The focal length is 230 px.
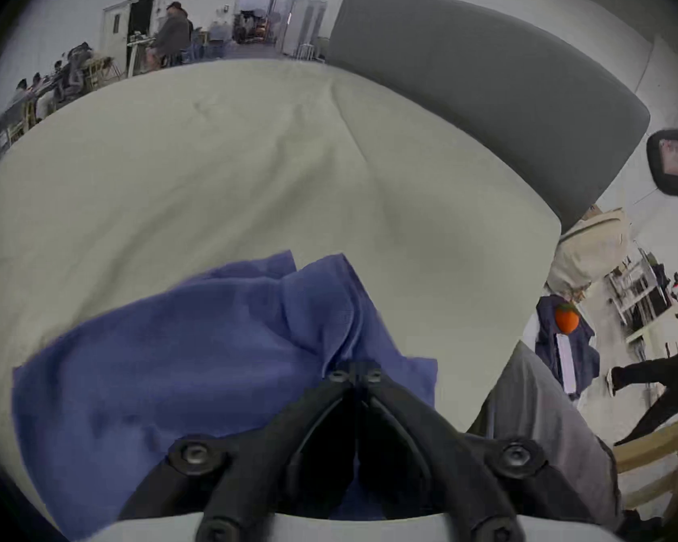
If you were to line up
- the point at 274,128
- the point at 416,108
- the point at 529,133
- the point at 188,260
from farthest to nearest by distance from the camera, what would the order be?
the point at 416,108 → the point at 529,133 → the point at 274,128 → the point at 188,260

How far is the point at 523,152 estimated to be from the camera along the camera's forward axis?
48.5 cm

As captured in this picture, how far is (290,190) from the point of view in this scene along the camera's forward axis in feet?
0.71

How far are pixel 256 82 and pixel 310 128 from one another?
37.4 centimetres

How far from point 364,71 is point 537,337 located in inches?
49.60

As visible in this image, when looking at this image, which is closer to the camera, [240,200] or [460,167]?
[240,200]

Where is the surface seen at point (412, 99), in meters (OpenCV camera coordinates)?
(0.280, -0.678, 0.709)

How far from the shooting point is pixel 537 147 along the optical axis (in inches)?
17.36

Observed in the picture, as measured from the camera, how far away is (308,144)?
0.28 meters

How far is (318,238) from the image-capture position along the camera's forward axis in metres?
0.19

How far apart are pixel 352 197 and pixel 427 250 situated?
0.310ft

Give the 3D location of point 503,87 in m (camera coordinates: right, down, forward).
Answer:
(0.498, -0.563, 0.424)

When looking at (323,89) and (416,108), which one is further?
(416,108)

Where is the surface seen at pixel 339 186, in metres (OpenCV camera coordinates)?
(0.000, -0.091, 0.237)

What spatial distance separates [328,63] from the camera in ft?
3.15

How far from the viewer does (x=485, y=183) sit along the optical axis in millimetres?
375

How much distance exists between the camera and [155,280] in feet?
0.43

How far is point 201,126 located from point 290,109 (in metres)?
0.17

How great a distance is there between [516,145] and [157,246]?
2.814ft

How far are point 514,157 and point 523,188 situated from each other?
152 mm

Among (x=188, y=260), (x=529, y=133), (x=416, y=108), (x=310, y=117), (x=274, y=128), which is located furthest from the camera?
(x=416, y=108)

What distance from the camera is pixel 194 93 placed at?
359mm
